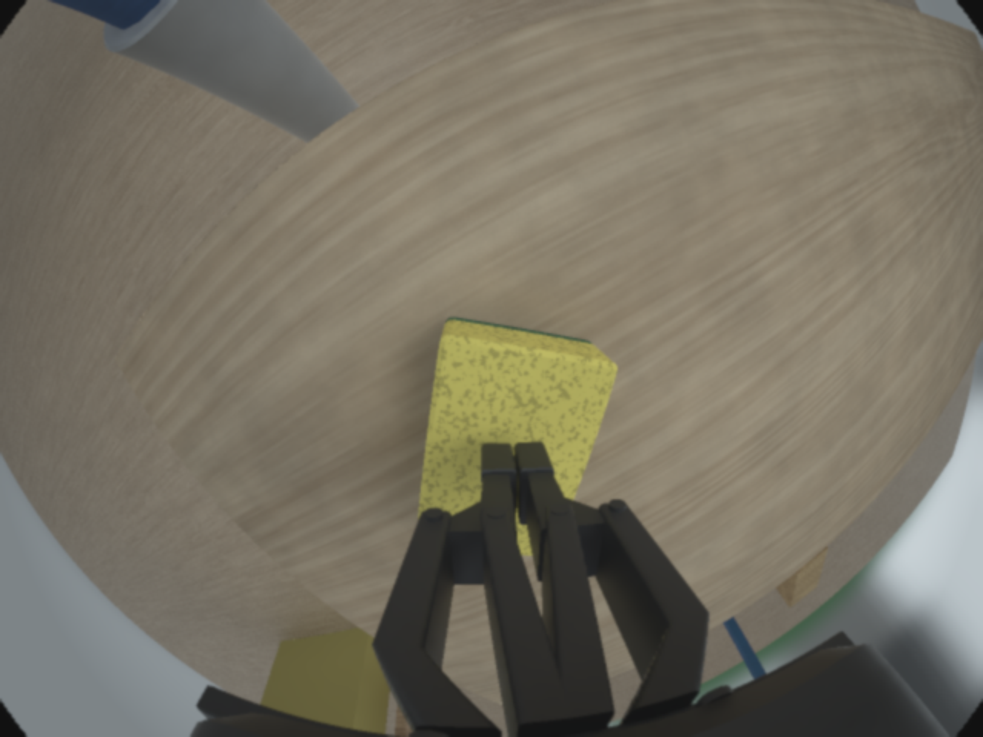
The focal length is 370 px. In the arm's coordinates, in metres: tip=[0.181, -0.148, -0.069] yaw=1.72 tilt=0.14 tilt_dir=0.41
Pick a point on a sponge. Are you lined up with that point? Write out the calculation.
Sponge: pixel (510, 407)
Spot straight below the gripper: (508, 448)
Offset right in the picture ≈ 0.001 m
Offset up in the picture ≈ 0.018 m
Picture right, in the arm's axes = (cos(yaw), sin(yaw)) = (cos(1.72), sin(1.72)) = (-0.149, 0.989)
Picture up, in the arm's axes = (-sin(yaw), cos(yaw)) = (-0.989, -0.149)
Move = offset right × picture right + offset up × picture up = 0.001 × (-0.149, 0.989) + 0.018 × (-0.989, -0.149) = (-0.018, -0.002) m
Goal = tip + move = (0.181, -0.148) + (-0.018, -0.002) = (0.163, -0.150) m
Length of the move = √((-0.018)² + (-0.002)²) = 0.018 m
Lined up (within 0.02 m)? 0.018 < 0.02, so yes
